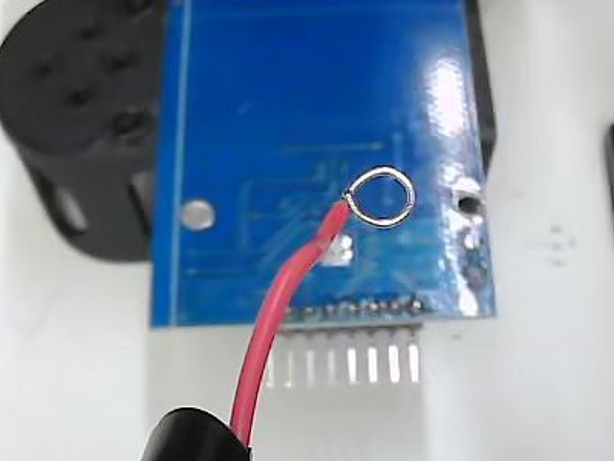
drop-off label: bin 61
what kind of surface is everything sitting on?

a plain white surface

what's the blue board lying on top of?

it's lying partly over a black plastic object.

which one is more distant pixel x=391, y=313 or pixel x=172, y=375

pixel x=172, y=375

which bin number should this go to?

it should go to bin 61.

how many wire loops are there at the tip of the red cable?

just one

